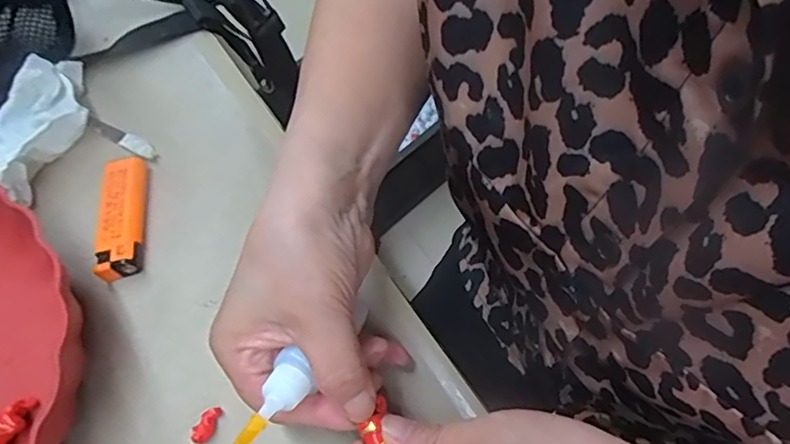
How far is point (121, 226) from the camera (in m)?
0.33
